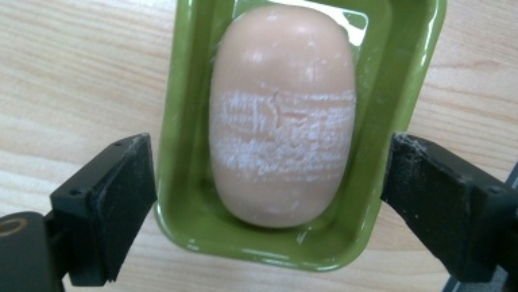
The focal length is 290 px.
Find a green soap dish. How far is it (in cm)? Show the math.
Pixel: (387, 10)
Edge pixels: (167, 98), (405, 128)
Size in the image = sqrt((405 - 167)**2 + (128 - 98)**2) = 240 px
Physical size ~ 9.3 cm
Depth = focal length * physical size / size in the image = 290 * 9.3 / 240 = 11.2 cm
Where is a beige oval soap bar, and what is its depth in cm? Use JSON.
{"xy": [282, 96], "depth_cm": 9.0}
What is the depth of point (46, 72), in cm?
13.9
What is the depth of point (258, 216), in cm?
12.1
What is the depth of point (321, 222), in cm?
14.3
